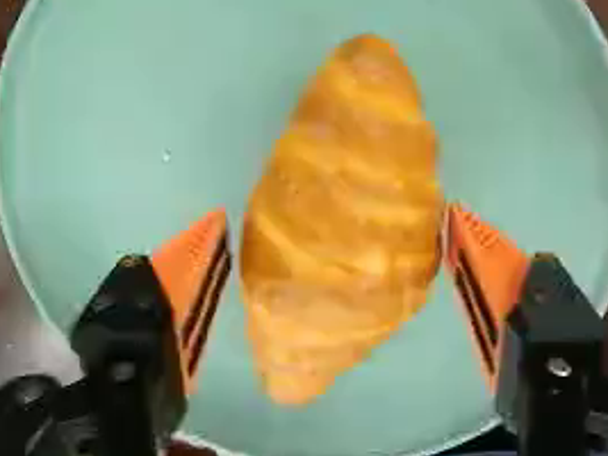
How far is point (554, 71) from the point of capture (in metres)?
0.185

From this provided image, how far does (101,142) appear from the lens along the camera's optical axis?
22.4 cm

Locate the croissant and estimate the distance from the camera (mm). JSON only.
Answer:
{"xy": [349, 188], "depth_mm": 161}

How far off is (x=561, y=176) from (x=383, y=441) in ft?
0.476

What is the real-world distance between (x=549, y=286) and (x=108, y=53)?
0.574ft

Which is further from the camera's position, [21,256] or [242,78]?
[21,256]

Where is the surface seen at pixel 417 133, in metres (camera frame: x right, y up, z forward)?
(0.035, 0.029, 0.162)

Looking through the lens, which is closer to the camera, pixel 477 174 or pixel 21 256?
pixel 477 174

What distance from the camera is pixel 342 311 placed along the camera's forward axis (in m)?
0.173

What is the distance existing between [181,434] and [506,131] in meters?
0.200

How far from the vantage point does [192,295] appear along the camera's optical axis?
0.518ft

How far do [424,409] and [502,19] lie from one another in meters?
0.171

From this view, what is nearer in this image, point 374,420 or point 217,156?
point 217,156

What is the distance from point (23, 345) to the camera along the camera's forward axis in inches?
11.57

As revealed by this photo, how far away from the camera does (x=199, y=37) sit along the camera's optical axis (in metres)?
0.200

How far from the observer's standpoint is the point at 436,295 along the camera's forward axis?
0.233 meters

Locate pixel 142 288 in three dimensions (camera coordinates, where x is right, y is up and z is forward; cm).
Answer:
(-3.9, -1.4, 13.8)

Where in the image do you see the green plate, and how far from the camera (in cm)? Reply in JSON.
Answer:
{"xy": [126, 28], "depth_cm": 20.3}

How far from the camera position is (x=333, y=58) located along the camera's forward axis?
0.160m
